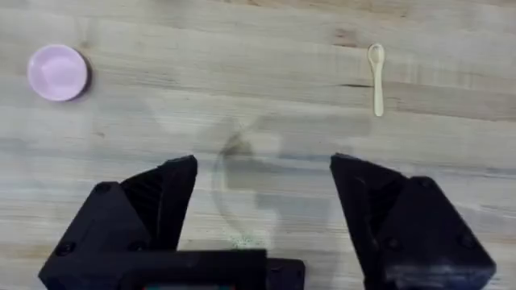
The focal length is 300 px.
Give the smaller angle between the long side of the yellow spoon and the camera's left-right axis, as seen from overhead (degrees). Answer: 90°
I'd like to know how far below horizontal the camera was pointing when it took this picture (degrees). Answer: 85°
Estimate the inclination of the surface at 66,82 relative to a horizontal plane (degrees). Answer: 3°
